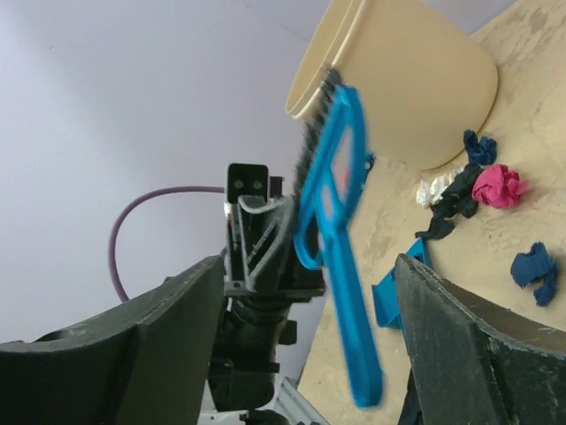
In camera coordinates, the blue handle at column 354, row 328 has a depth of 15.4 centimeters.
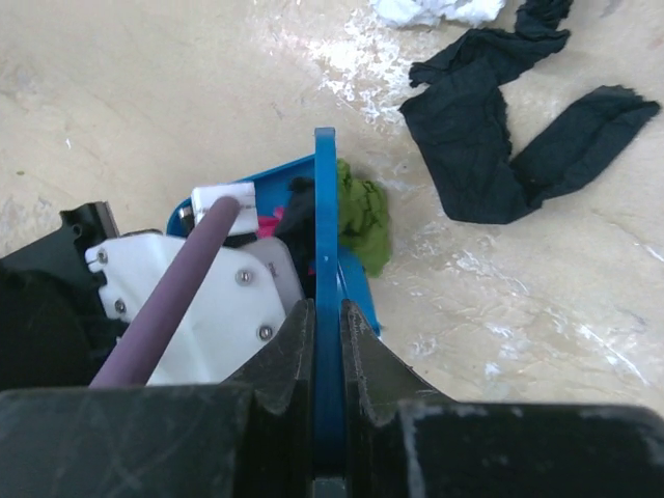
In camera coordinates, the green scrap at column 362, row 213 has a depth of 26.7 centimeters.
